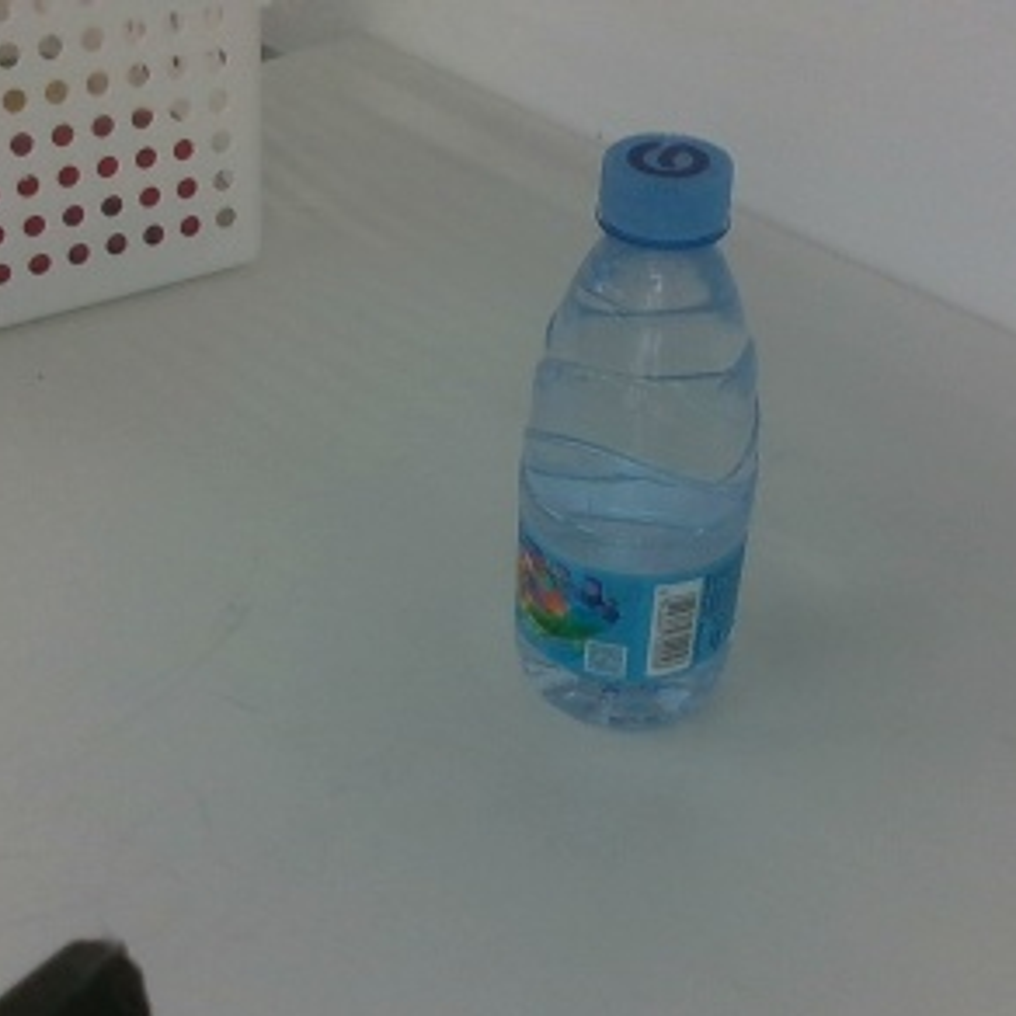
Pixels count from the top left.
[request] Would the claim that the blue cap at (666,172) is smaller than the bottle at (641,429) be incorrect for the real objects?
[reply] no
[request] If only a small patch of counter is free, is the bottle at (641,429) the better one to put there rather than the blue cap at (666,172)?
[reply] no
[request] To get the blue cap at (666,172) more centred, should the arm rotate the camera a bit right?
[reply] yes
